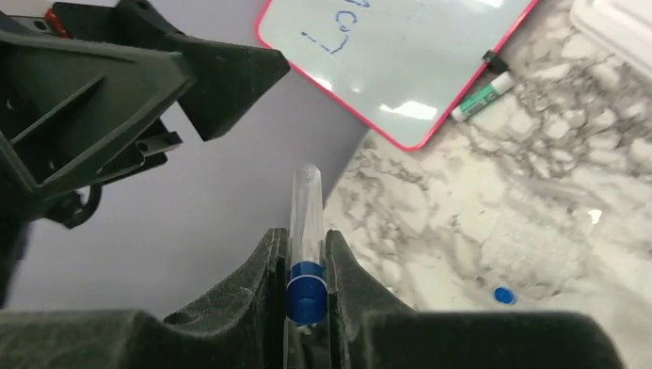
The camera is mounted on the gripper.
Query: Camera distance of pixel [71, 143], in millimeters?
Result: Approximately 168 mm.
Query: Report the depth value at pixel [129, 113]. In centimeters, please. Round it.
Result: Approximately 15 cm.
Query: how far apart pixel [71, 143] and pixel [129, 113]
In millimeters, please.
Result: Approximately 36 mm.
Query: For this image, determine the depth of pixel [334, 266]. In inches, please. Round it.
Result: Approximately 4 in.
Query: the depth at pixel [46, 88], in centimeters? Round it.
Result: Approximately 16 cm.
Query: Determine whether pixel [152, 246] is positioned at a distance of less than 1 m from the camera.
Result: Yes.
